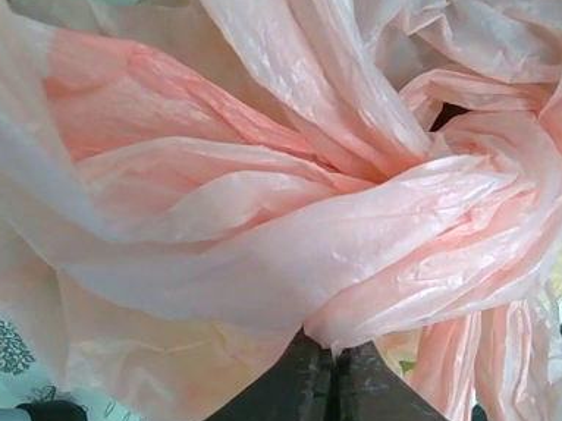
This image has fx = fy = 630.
[INFO] pixel x=229, y=163 camera distance: 134 millimeters
[INFO] point-to-point distance pixel x=498, y=223–pixel x=489, y=3: 51 millimeters
[INFO] farther from camera (pixel x=517, y=308 vs pixel x=498, y=223): pixel x=517, y=308
[INFO] pixel x=504, y=94 range from camera: 142 millimeters
[INFO] pixel x=504, y=94 / pixel x=354, y=321 distance: 64 millimeters
[INFO] lens-to-pixel x=489, y=3 distance: 141 millimeters
[INFO] estimated depth of pixel x=354, y=321: 122 millimeters
